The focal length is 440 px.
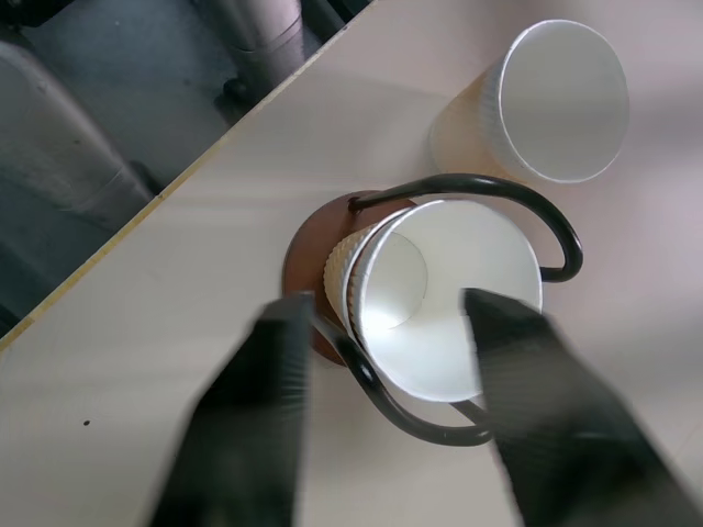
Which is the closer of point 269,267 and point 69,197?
point 269,267

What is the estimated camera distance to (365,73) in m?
0.259

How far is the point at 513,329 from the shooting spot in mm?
77

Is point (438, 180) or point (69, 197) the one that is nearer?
point (438, 180)

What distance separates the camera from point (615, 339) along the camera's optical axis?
31.1 centimetres

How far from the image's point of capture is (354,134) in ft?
0.846

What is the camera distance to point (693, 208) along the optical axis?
327mm

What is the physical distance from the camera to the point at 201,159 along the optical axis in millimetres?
234

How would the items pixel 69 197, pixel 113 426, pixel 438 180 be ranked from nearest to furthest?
pixel 438 180
pixel 113 426
pixel 69 197

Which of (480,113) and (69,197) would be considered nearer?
(480,113)

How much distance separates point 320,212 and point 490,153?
97 mm

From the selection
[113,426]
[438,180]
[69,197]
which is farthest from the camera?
[69,197]

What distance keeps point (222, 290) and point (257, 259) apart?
2.6cm

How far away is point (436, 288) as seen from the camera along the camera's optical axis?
23.6 cm

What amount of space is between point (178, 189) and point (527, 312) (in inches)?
7.88

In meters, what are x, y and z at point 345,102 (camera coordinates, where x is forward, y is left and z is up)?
(0.256, 0.000, 0.095)

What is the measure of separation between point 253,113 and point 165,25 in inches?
29.42

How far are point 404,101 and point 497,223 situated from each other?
0.139m

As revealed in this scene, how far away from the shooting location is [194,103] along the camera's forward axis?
83.5cm

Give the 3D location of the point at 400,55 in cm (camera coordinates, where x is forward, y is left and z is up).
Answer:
(26.5, -3.4, 12.8)

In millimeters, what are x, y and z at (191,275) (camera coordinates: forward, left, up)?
(235, 84, -6)

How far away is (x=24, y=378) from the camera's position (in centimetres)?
21.6

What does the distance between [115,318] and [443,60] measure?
24.5 centimetres
